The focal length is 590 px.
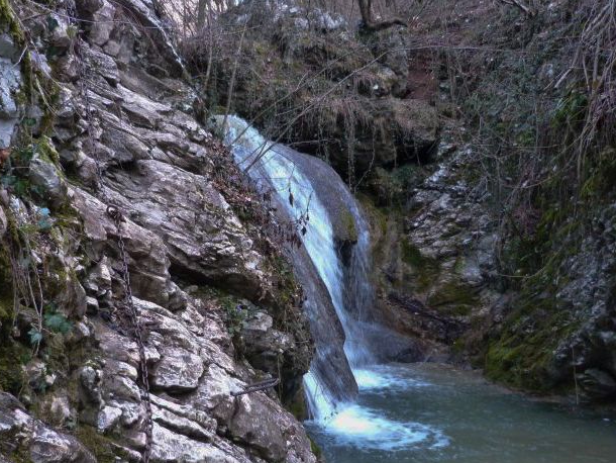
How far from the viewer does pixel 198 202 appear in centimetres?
490

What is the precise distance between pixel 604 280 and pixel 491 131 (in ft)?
13.7

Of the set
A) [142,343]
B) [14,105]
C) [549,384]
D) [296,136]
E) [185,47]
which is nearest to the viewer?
[14,105]

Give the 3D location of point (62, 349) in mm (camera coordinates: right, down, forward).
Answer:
(-1031, 494, 2508)

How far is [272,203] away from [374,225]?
3.82 metres

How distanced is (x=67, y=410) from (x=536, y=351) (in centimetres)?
648

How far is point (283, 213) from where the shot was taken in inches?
308

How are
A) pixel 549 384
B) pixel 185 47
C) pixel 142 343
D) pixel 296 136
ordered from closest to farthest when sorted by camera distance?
1. pixel 142 343
2. pixel 549 384
3. pixel 185 47
4. pixel 296 136

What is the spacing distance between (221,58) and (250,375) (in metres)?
5.46

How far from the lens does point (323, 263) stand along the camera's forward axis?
8.83m

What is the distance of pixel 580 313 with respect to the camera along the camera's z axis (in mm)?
6885

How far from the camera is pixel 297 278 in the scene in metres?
6.30

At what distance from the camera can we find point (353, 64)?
1175 centimetres

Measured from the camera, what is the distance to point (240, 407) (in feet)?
11.9

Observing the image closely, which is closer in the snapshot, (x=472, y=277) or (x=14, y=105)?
(x=14, y=105)

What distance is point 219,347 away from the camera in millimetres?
4058

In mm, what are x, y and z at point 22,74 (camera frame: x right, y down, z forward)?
(-1314, -723, 2786)

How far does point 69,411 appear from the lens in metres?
2.39

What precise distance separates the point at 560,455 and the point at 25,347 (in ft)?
15.7

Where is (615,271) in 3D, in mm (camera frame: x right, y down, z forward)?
(3338, 433, 6345)

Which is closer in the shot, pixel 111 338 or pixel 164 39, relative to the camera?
pixel 111 338

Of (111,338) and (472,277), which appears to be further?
(472,277)

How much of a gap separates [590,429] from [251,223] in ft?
13.3
